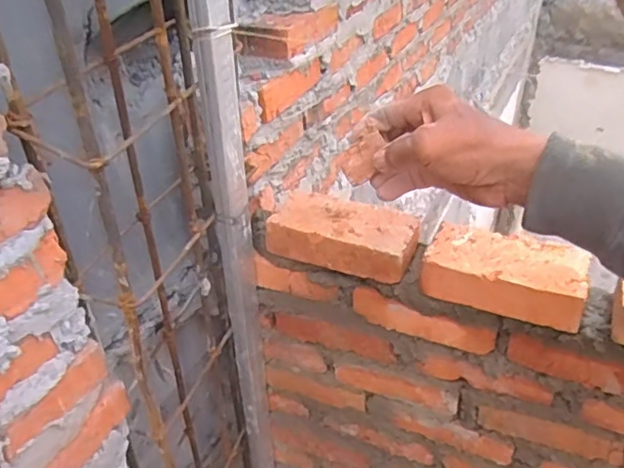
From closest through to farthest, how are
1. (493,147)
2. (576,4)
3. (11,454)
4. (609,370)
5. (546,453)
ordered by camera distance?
(493,147) → (11,454) → (609,370) → (546,453) → (576,4)

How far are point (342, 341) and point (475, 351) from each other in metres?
0.16

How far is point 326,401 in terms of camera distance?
0.74 meters

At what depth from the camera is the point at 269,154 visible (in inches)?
27.84

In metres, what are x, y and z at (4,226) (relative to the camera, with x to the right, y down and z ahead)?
(-0.213, -0.006, 0.408)

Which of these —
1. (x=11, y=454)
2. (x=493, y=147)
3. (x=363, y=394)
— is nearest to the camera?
(x=493, y=147)

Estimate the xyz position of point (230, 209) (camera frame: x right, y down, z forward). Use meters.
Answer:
(-0.081, -0.025, 0.574)

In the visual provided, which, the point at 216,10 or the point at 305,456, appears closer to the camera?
the point at 216,10

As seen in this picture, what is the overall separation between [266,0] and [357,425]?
560mm

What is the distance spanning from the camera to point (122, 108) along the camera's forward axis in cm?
52.2

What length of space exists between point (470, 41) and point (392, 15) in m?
0.58

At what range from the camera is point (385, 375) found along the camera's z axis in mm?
658

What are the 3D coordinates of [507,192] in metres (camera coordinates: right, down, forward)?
(0.142, -0.030, 0.402)

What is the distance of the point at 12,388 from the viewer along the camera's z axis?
44.5 centimetres

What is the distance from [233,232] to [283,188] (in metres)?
0.18

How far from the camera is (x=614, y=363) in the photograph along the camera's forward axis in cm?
51.2

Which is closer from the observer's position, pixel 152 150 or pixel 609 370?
pixel 609 370

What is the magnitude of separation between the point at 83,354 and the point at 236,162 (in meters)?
0.22

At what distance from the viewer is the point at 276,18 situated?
0.70 m

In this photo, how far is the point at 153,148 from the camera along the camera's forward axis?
2.119ft

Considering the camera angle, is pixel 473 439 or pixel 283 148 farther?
pixel 283 148

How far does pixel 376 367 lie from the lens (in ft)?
2.15

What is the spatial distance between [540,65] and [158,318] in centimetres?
252.1
